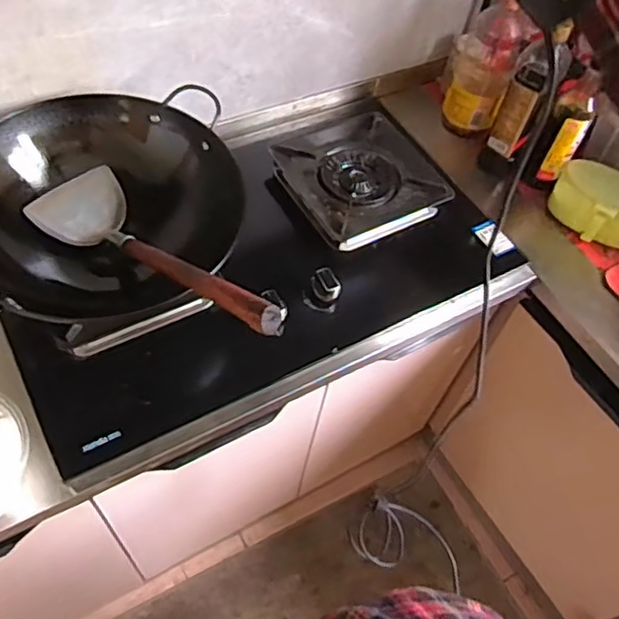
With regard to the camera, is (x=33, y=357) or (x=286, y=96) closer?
(x=33, y=357)

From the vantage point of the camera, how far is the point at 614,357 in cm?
86.2

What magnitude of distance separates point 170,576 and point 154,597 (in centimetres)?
5.0

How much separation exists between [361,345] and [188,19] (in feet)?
1.67

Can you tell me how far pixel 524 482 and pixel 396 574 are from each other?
32.8cm

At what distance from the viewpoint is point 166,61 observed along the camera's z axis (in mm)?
867

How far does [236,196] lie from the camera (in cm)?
76.5

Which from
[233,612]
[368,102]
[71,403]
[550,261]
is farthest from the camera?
[233,612]

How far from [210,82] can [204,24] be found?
3.56 inches

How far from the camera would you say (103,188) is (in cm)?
87.5

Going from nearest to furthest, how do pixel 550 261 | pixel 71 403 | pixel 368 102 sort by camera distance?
pixel 71 403 → pixel 550 261 → pixel 368 102

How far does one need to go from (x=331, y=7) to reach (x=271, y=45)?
0.11 meters

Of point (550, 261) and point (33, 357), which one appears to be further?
point (550, 261)

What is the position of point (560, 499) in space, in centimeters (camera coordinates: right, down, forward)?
(47.7, 36.2, 116.5)

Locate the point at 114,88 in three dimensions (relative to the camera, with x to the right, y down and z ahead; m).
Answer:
(-0.273, -0.309, 0.857)

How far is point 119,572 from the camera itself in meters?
1.32

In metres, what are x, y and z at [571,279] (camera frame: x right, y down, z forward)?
(0.402, -0.045, 0.940)

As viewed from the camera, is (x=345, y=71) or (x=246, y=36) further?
(x=345, y=71)

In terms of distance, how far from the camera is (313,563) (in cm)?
133.1

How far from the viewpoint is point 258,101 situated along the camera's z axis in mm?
1000

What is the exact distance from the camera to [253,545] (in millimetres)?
1336

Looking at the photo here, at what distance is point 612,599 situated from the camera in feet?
3.65

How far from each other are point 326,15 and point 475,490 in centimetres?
100.1
